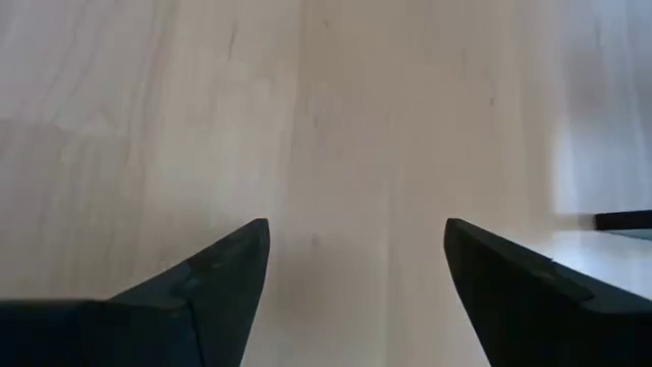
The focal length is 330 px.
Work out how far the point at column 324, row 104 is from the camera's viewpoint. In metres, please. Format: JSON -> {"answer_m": 0.142}
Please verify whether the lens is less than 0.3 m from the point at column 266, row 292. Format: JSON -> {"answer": true}
